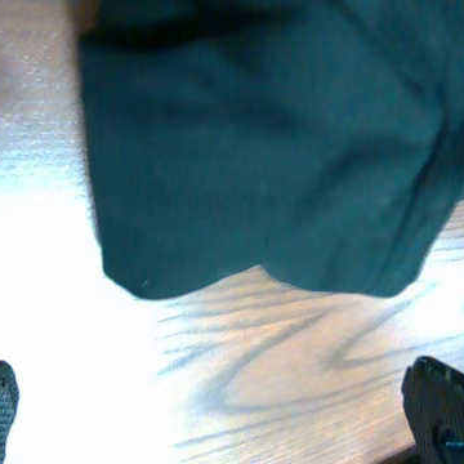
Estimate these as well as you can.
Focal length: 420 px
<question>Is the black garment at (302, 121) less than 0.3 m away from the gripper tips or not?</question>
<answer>Yep</answer>
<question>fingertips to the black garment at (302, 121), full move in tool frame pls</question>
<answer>0.041 m to the right / 0.034 m up / 0.120 m forward</answer>
